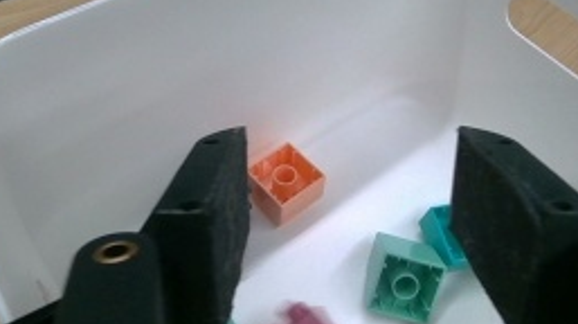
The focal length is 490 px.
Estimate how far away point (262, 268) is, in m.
0.252
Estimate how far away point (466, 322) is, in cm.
24.9
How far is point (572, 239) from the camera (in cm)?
7.1
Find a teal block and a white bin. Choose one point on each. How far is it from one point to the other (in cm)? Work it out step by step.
Teal block: pixel (403, 268), depth ≈ 23.8 cm
White bin: pixel (329, 37), depth ≈ 24.6 cm
Difference in the image plane ≈ 12.0 cm
Depth difference = 24.6 − 23.8 = 0.8 cm
Distance = √(difference in the image plane² + depth difference²) = √(12.0² + 0.8²) = 12.0 cm
